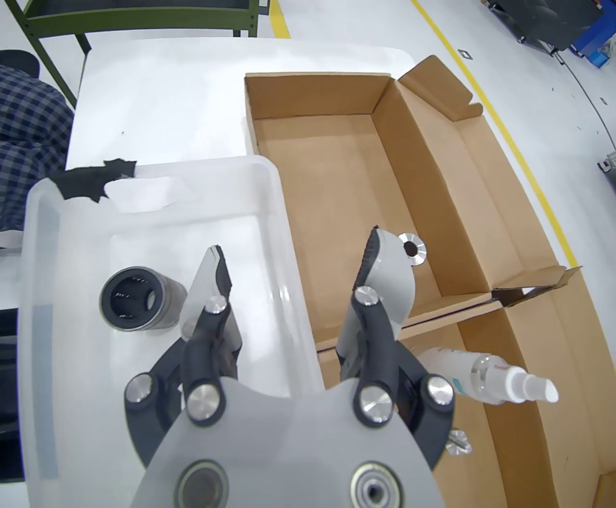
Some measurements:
If you measured from the camera, would the spot at (226, 418) or the spot at (72, 44) be closer?
Closer: the spot at (226, 418)
If you measured from the camera, would the spot at (406, 20) or the spot at (382, 363) be closer?
Closer: the spot at (382, 363)
If you measured from the camera, would the spot at (211, 26) or the spot at (496, 275) be closer?
Closer: the spot at (496, 275)
What's the distance to the spot at (540, 175) from the camera position? Roughly is fine.
Roughly 142 cm from the viewpoint.
how far apart the spot at (211, 26) and the spot at (540, 175)
Roughly is fine.
Somewhere around 207 cm.
